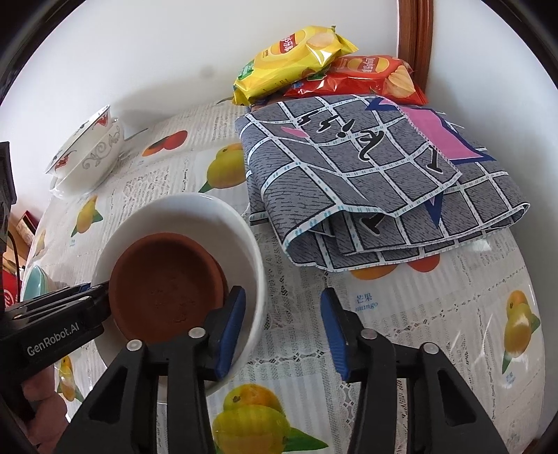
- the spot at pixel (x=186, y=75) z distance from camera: 11.4in
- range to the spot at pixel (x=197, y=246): 4.5in
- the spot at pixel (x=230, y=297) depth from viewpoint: 3.9in
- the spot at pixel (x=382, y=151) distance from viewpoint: 6.5in
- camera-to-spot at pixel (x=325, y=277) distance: 5.7in
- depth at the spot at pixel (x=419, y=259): 5.6in
